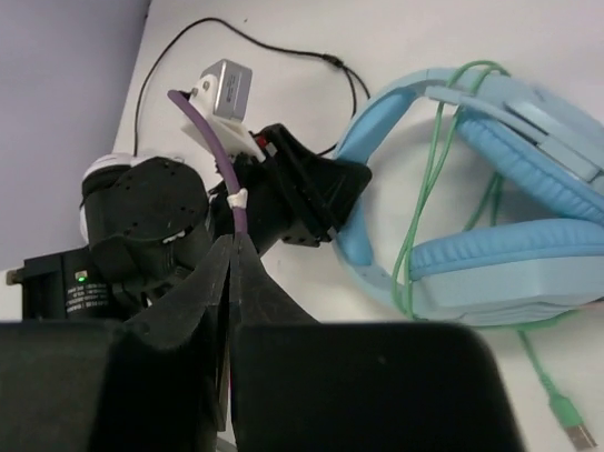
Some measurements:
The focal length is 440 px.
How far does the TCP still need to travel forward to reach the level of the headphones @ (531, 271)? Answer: about 30mm
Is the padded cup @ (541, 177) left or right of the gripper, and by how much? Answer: right: 169mm
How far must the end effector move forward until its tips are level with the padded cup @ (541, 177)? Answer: about 80mm
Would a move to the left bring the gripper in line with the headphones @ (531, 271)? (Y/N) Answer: N
